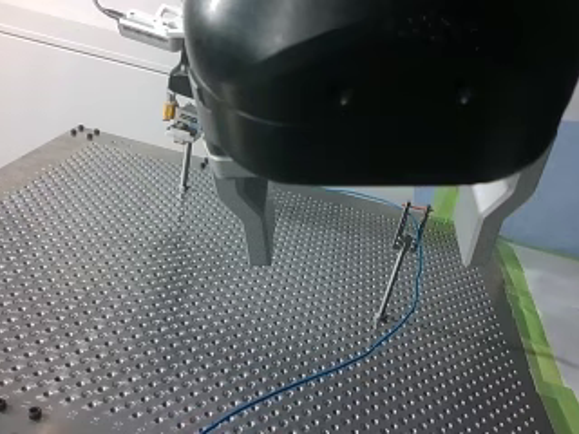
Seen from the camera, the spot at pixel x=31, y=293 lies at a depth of 61.6 centimetres.
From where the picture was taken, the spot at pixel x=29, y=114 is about 156.0 centimetres away.
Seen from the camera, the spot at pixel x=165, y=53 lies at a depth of 159.6 centimetres.
